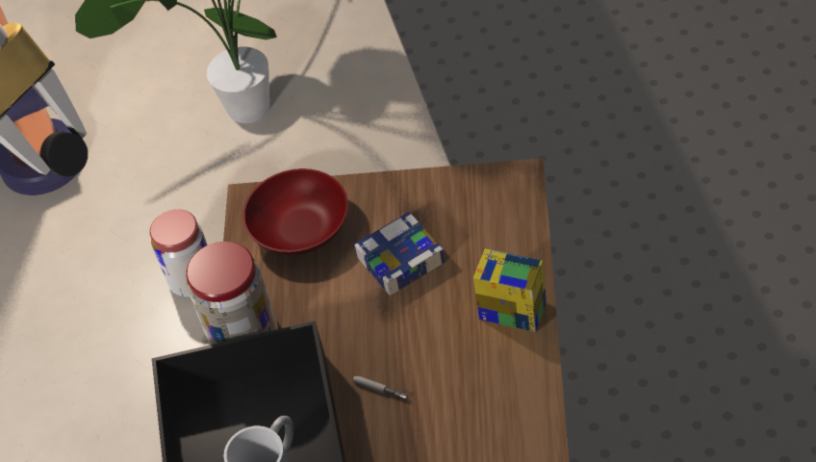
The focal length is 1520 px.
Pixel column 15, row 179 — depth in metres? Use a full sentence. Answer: In this image, the depth of pixel column 15, row 179 is roughly 2.08 meters.
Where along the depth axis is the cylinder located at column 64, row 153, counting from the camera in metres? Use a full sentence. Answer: The depth of the cylinder located at column 64, row 153 is 1.65 meters.
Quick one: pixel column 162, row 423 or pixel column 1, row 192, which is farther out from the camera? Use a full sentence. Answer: In terms of distance to the camera, between pixel column 1, row 192 and pixel column 162, row 423 the larger belongs to pixel column 1, row 192.
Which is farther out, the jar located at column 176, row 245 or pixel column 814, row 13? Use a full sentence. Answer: In terms of distance to the camera, between the jar located at column 176, row 245 and pixel column 814, row 13 the larger belongs to pixel column 814, row 13.
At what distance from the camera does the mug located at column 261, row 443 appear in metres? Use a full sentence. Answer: In this image, the depth of the mug located at column 261, row 443 is roughly 1.74 meters.
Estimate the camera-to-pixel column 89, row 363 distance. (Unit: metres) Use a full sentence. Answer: Pixel column 89, row 363 lies at roughly 1.91 meters from the camera.
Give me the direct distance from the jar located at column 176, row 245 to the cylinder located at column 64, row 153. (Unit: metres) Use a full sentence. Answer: The vector from the jar located at column 176, row 245 to the cylinder located at column 64, row 153 has a length of 0.27 meters.
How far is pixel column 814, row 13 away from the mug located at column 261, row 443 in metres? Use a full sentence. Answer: The distance from pixel column 814, row 13 to the mug located at column 261, row 443 is 2.08 meters.
